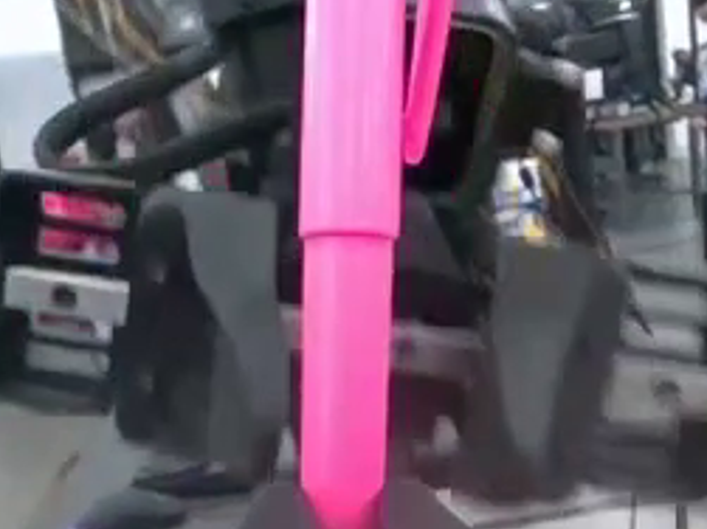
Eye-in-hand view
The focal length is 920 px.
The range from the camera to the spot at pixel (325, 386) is 9.7 centimeters.
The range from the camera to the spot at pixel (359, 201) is 9.9 centimeters.
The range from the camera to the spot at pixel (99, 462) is 116.7 centimeters.
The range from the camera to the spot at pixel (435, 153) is 22.9 centimeters.
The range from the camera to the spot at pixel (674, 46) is 585.5 centimeters.
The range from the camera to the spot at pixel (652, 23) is 590.8 centimeters.
